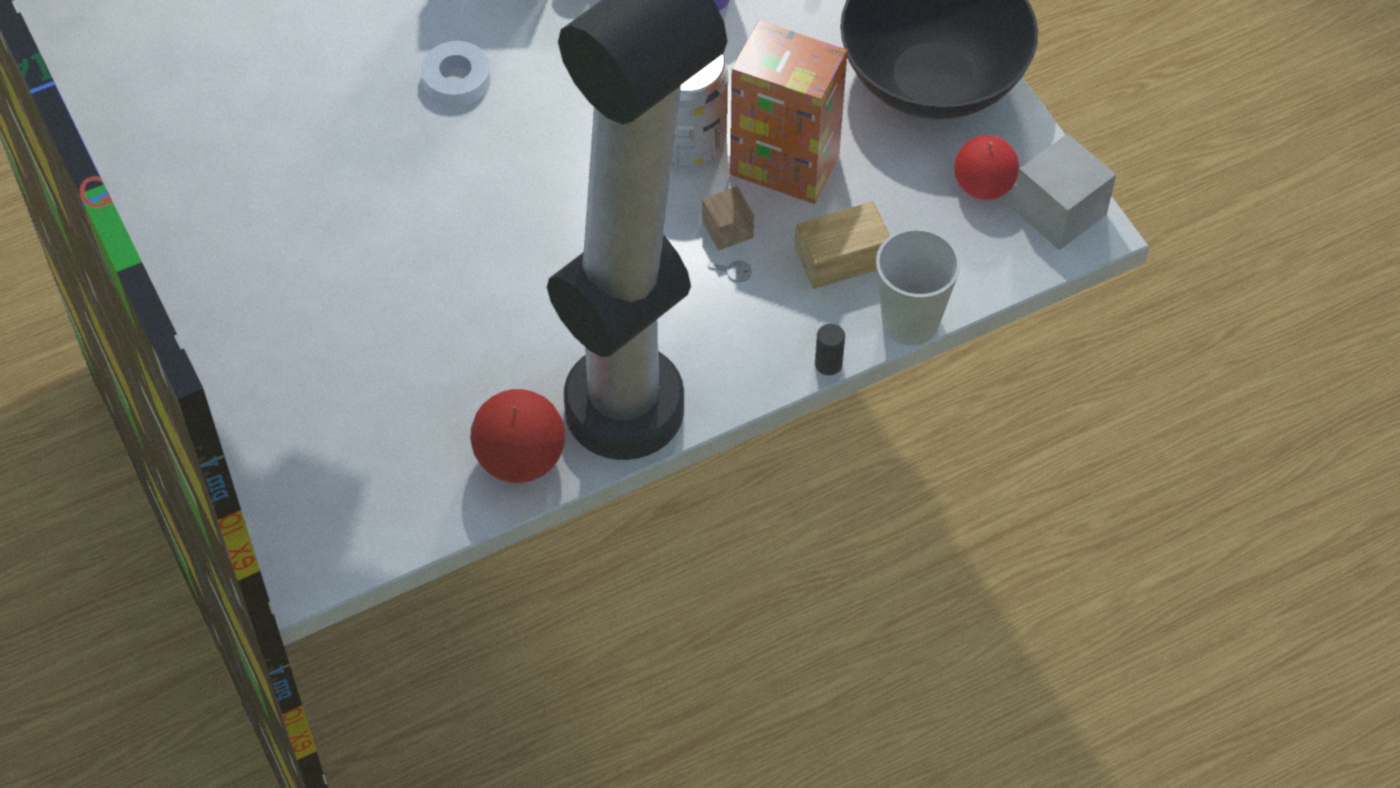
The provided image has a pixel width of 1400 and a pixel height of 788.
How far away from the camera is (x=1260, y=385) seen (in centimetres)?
331.8

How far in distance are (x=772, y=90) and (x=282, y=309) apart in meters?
0.50

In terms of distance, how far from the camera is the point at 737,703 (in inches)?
121.03

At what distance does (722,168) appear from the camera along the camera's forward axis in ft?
7.98

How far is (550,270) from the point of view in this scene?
236.7cm

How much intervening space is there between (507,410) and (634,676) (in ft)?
3.15

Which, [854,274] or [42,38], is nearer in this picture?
[854,274]

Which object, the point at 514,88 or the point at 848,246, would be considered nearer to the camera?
the point at 848,246

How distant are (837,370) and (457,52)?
20.25 inches

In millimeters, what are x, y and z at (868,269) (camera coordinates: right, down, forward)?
(158, -117, 2360)

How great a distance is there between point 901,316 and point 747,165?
0.24 meters

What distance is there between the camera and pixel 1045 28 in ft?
11.94

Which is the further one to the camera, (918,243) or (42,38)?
(42,38)

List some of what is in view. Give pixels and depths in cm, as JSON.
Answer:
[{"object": "key", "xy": [734, 270], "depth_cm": 236.4}]

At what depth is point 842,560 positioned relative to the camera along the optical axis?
317.9 centimetres

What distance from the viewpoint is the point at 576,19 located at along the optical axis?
178.1 cm

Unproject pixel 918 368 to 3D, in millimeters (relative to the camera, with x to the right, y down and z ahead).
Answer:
(289, -34, 3331)

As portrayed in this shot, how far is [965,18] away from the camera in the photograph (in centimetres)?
250.5
